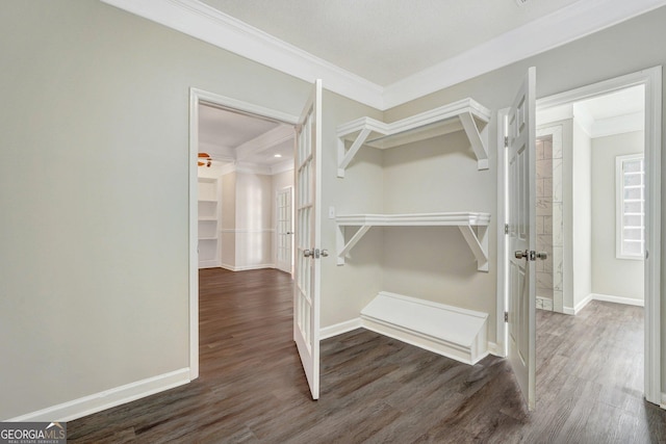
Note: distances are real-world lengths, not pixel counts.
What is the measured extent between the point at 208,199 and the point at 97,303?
6494 mm

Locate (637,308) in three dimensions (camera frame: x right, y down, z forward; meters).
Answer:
(3.82, 1.08, 3.76)

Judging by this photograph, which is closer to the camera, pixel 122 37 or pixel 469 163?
pixel 122 37

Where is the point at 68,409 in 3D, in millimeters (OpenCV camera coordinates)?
(-1457, 1030, 1647)

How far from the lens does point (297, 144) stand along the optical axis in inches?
107

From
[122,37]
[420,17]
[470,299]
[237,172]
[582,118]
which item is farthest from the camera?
[237,172]

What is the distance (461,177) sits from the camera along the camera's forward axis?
2.68 m

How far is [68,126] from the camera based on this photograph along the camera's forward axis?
1663 mm

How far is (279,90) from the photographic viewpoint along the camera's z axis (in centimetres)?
255

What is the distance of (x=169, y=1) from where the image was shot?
6.42 feet

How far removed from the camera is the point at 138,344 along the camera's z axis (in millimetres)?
1871

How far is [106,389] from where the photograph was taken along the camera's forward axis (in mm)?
1762

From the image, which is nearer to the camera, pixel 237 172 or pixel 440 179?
pixel 440 179

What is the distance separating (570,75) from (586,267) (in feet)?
10.2

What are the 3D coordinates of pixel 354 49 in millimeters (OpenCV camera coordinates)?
(185, -1497, 2596)

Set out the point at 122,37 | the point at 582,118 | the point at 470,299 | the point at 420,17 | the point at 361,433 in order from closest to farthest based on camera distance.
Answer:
the point at 361,433, the point at 122,37, the point at 420,17, the point at 470,299, the point at 582,118

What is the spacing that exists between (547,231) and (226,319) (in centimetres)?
414

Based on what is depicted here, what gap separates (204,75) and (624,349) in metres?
4.04

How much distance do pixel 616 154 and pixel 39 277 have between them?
6.04 m

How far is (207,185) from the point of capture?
7.87 meters

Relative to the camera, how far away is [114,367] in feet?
5.88

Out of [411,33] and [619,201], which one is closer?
[411,33]

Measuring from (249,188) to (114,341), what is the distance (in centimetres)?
584
